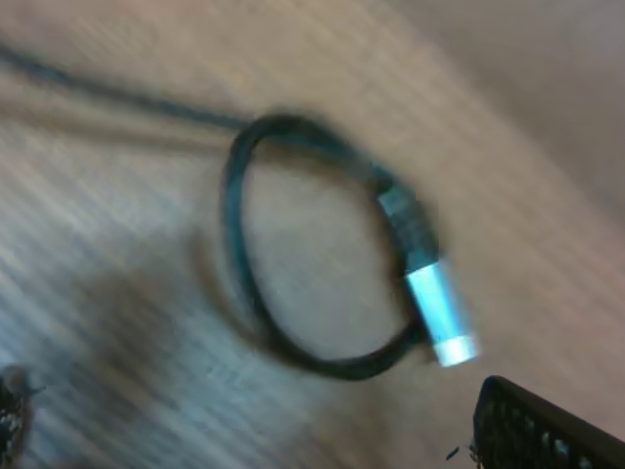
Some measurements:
Input: Can you see the silver-tipped plug?
Output: Yes.
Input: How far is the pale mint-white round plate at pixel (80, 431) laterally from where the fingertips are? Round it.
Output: I can't tell, because I don't see any pale mint-white round plate.
